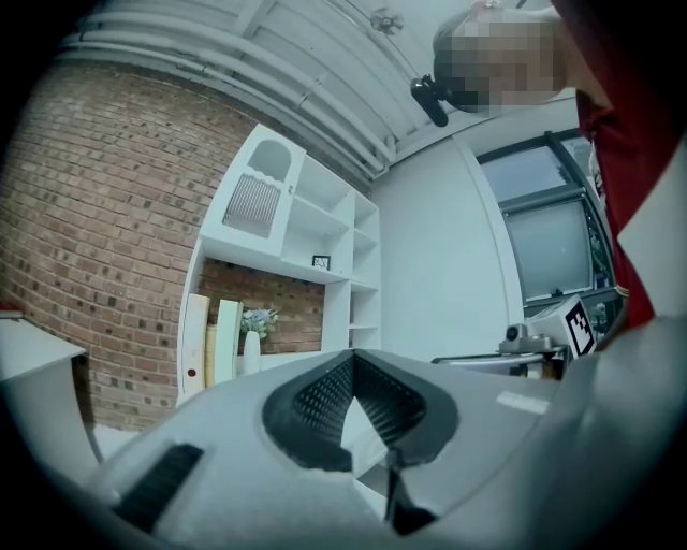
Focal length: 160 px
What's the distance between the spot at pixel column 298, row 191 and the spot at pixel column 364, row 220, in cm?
Roughly 57.2 centimeters.
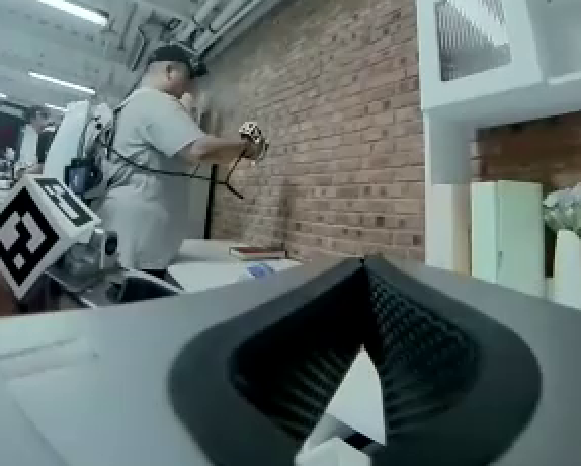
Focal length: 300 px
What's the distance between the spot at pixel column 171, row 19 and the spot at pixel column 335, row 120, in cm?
Roughly 281.9 centimeters.
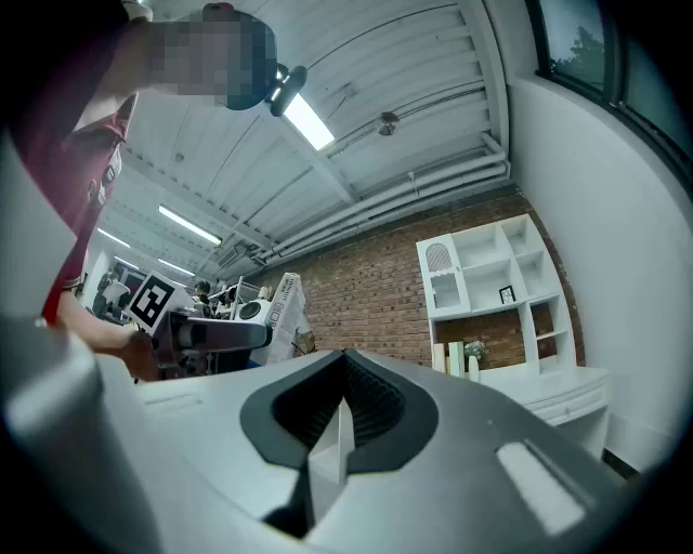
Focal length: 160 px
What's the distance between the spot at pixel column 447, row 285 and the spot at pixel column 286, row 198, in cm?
Roughly 223.8 centimeters.
